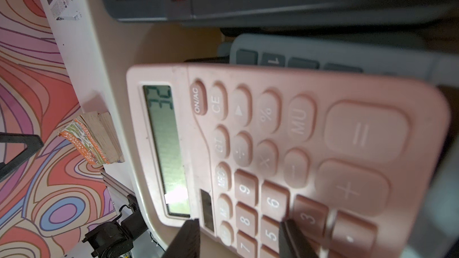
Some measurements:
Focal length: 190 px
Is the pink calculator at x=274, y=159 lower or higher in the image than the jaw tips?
higher
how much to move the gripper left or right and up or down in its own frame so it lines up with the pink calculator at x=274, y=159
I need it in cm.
right by 1.5 cm, then up by 3.2 cm
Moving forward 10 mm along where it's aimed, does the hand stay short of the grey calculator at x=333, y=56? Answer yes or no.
yes
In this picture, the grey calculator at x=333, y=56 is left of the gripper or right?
right
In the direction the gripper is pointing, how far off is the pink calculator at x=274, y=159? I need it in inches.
0.5 in
